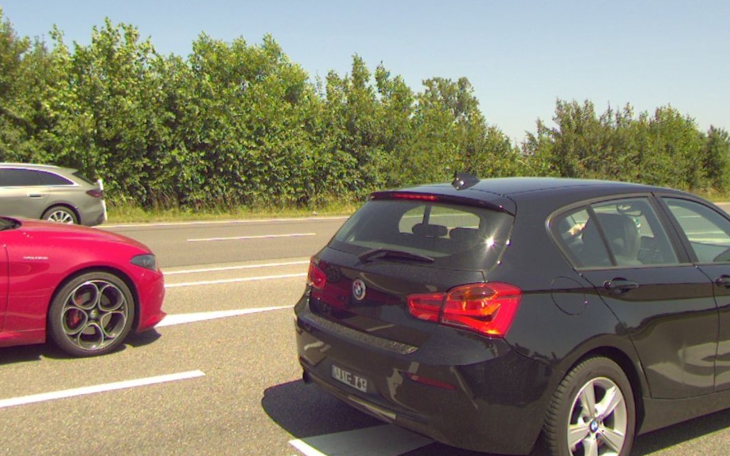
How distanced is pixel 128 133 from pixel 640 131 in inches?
1037

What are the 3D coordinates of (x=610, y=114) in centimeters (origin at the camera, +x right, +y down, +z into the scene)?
(1221, -554, 3557)

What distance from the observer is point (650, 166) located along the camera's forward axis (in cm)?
3652

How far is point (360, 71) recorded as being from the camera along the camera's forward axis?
2853 centimetres

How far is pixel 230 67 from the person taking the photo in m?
23.3

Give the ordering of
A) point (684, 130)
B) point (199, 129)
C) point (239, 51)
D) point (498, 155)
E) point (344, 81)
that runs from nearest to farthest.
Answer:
point (199, 129)
point (239, 51)
point (344, 81)
point (498, 155)
point (684, 130)

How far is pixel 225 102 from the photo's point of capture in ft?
71.5

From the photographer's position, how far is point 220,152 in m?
21.3

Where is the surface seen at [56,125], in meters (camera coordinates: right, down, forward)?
(-9.08, -2.87, 19.16)

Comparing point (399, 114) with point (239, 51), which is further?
point (399, 114)

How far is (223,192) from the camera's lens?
71.9 feet

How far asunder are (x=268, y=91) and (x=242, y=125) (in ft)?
5.26

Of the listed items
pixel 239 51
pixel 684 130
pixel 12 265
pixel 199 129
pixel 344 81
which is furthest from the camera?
pixel 684 130

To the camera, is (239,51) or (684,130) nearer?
(239,51)

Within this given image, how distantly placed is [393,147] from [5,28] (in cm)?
1421

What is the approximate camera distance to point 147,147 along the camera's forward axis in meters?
20.6

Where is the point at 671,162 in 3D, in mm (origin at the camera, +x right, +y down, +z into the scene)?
(15770, -3378, 37320)

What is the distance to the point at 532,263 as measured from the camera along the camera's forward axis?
387 centimetres

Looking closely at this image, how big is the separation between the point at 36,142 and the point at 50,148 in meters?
0.42

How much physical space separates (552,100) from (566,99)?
1139 millimetres

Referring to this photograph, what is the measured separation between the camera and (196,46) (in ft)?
75.0

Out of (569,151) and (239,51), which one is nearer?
(239,51)

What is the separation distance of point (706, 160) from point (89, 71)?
33.1 m
